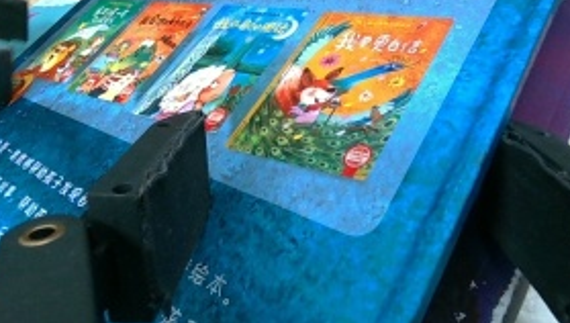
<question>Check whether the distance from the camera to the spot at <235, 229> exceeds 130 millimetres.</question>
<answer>No</answer>
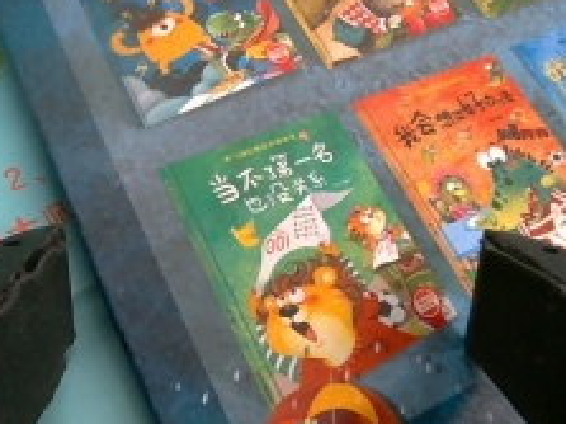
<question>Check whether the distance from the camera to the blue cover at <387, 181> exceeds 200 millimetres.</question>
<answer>No</answer>
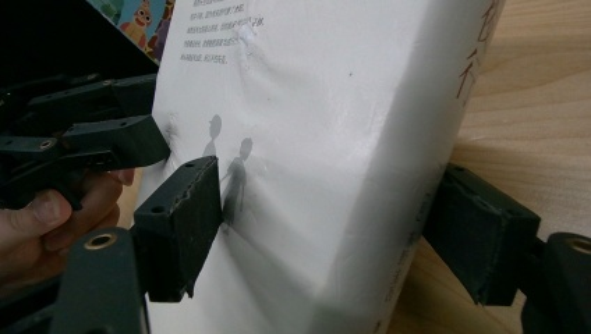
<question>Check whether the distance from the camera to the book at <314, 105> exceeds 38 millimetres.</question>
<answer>Yes</answer>
